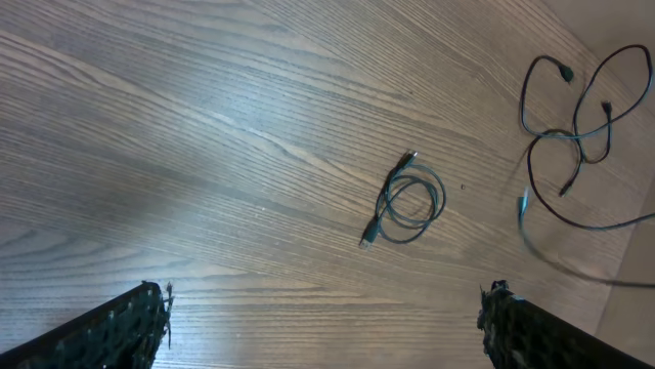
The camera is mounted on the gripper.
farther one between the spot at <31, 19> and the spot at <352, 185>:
the spot at <352, 185>
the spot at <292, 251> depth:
423 mm
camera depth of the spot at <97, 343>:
70 mm
